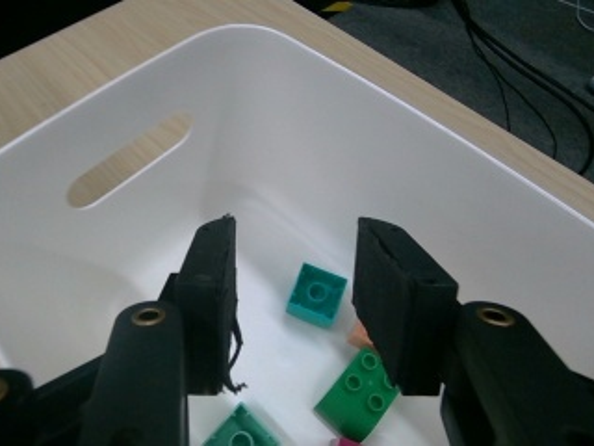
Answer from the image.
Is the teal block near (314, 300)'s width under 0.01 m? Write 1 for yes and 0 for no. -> 0
